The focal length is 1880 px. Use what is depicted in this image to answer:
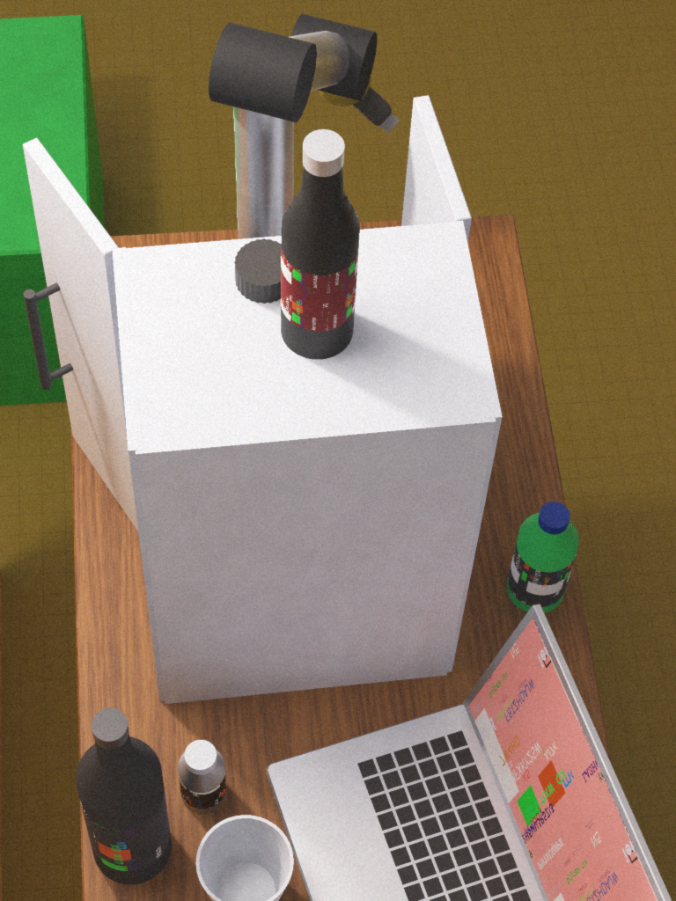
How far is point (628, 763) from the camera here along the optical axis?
9.155ft

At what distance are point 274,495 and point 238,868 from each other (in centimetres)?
44.1

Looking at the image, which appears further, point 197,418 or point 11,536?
point 11,536

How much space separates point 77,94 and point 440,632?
1378 mm

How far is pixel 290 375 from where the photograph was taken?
1526mm

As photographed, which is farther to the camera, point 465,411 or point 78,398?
point 78,398

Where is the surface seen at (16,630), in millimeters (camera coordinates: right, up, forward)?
(-491, -275, 2872)

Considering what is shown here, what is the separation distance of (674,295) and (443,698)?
4.914ft

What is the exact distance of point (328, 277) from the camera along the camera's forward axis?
1.440 metres

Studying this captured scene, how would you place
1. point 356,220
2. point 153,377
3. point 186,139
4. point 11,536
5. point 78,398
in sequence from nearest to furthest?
point 356,220 < point 153,377 < point 78,398 < point 11,536 < point 186,139

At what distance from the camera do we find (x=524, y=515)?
202.8 cm

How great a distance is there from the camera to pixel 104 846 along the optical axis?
1723mm

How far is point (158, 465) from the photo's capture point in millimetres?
1503

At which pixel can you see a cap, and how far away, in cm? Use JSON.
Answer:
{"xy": [259, 271], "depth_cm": 154.8}

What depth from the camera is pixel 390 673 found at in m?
1.907

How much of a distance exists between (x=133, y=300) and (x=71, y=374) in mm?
372

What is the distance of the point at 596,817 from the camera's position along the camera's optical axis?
1691mm

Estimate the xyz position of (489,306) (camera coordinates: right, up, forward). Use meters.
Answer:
(0.175, 0.166, 2.170)
